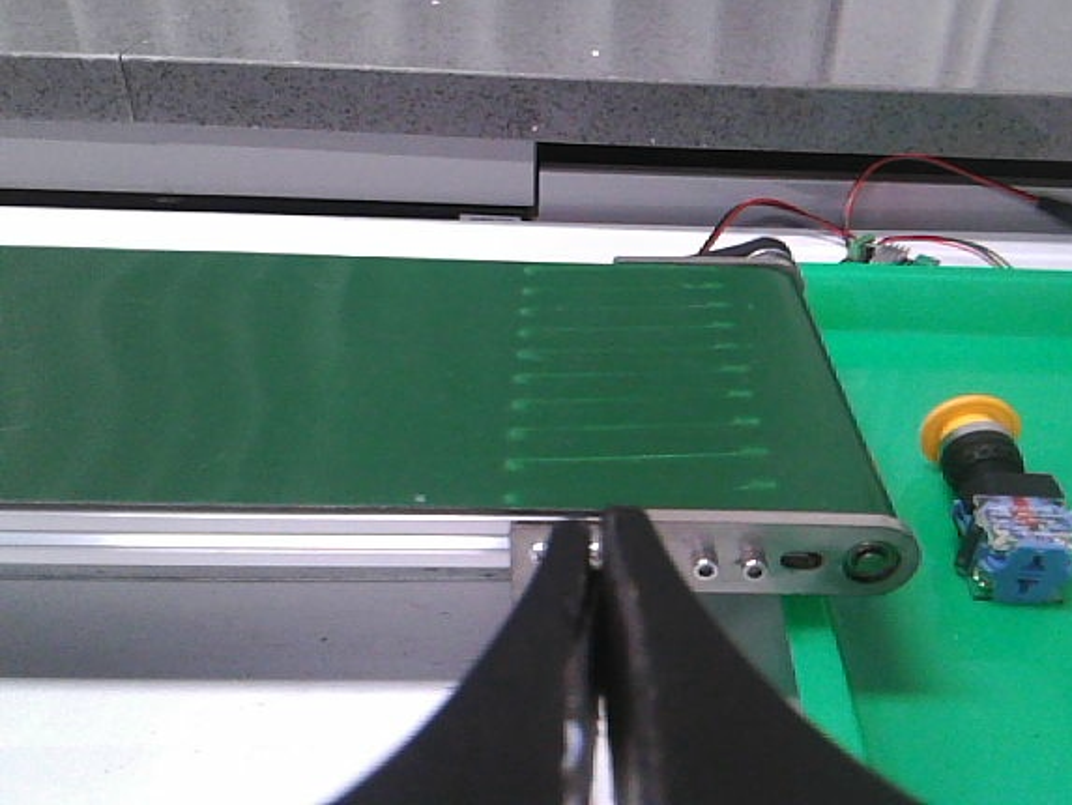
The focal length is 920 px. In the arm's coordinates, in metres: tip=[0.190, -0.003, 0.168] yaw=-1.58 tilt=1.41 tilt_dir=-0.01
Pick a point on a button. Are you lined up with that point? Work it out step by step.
Button: pixel (992, 489)
Going straight down, the gripper lands: below the picture
Offset right in the picture ≈ 0.137 m
Offset up in the picture ≈ 0.176 m
Picture right, in the arm's axes = (cos(yaw), sin(yaw)) = (cos(-1.58), sin(-1.58)) = (-0.009, -1.000)
Picture up, in the arm's axes = (-sin(yaw), cos(yaw)) = (1.000, -0.009)
Move = offset right × picture right + offset up × picture up = 0.137 × (-0.009, -1.000) + 0.176 × (1.000, -0.009) = (0.175, -0.139) m
Goal = tip + move = (0.190, -0.003) + (0.175, -0.139) = (0.365, -0.142) m
Distance to move = √(0.175² + (-0.139)²) = 0.223 m
Lined up (within 0.02 m)? 0.223 ≥ 0.02, so no
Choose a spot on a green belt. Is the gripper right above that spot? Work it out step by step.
Green belt: pixel (376, 377)
Going straight down, the gripper lands: below the picture
Offset right in the picture ≈ -0.078 m
Offset up in the picture ≈ 0.177 m
Picture right, in the arm's axes = (cos(yaw), sin(yaw)) = (cos(-1.58), sin(-1.58)) = (-0.009, -1.000)
Picture up, in the arm's axes = (-sin(yaw), cos(yaw)) = (1.000, -0.009)
Move = offset right × picture right + offset up × picture up = -0.078 × (-0.009, -1.000) + 0.177 × (1.000, -0.009) = (0.178, 0.076) m
Goal = tip + move = (0.190, -0.003) + (0.178, 0.076) = (0.368, 0.073) m
Distance to move = √(0.178² + 0.076²) = 0.194 m
Lined up (within 0.02 m)? 0.194 ≥ 0.02, so no
